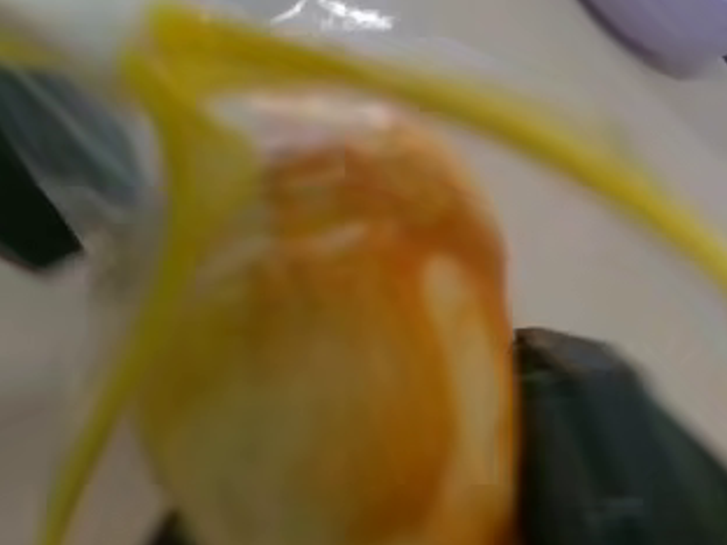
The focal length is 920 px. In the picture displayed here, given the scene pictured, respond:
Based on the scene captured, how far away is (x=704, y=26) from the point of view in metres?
0.405

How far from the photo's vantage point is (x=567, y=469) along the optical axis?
0.065 meters

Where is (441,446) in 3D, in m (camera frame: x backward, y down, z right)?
(-0.064, 0.012, 0.005)

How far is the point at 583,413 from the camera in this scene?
0.223 feet

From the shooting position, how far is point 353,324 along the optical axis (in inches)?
2.45

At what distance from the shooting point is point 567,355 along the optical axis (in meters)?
0.075

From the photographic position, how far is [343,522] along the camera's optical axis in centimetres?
6.3

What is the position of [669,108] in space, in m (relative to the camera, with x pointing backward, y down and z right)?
(-0.426, -0.075, 0.138)

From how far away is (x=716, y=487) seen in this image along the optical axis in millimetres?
67

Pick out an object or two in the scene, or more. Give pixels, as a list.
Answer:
- orange snack (325, 441)

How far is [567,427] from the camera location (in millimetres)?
67
